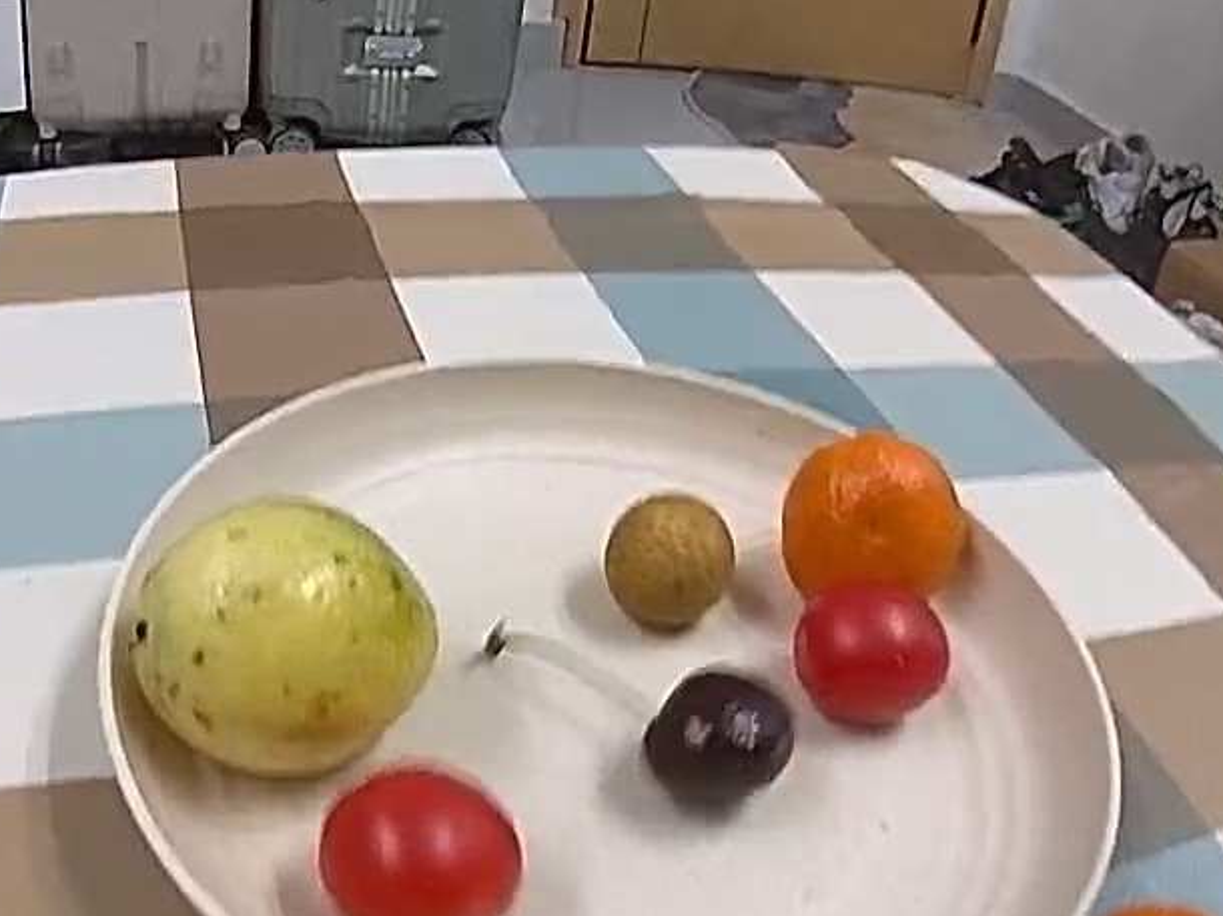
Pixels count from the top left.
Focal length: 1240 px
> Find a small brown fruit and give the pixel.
[670, 560]
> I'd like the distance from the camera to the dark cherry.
8.7 inches
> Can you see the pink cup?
No
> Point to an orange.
[871, 518]
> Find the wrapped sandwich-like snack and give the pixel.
Not in the image
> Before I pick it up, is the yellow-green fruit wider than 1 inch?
Yes
